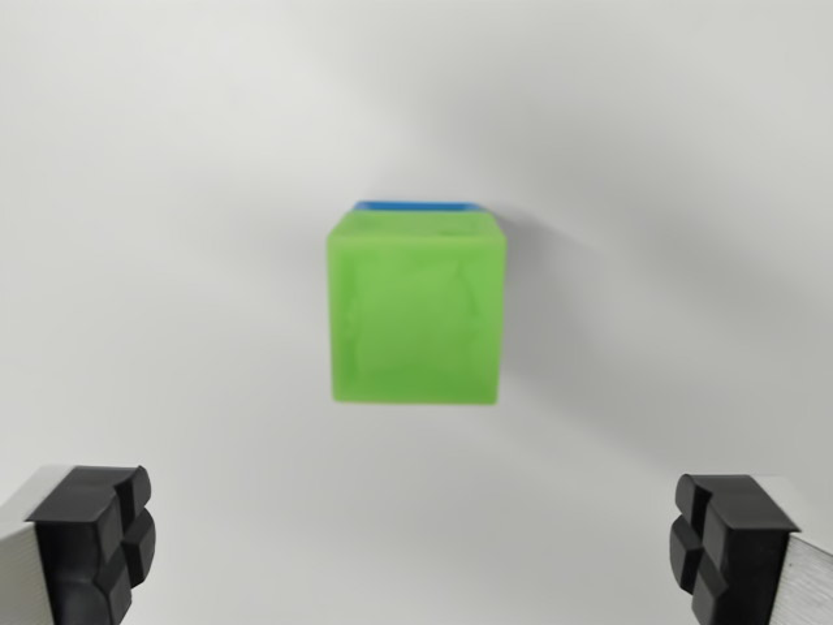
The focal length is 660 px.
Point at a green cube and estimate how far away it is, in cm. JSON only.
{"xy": [414, 267], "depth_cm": 19.8}
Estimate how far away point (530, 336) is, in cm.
31.3
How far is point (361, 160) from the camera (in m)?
0.289
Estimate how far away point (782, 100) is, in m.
0.283
